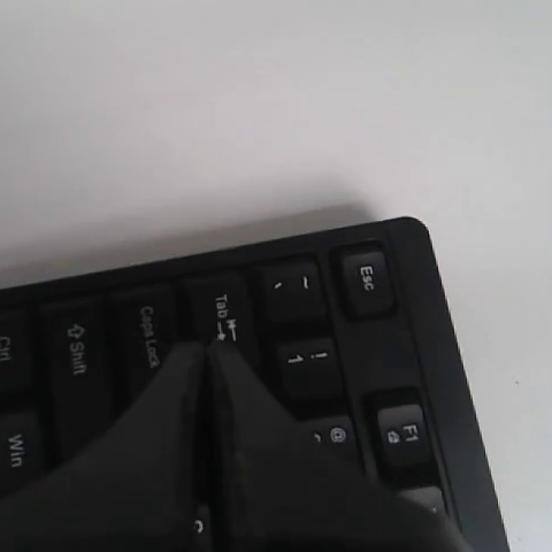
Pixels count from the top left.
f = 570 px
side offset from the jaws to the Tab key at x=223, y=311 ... 6 mm right
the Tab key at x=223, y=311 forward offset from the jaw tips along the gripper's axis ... 32 mm
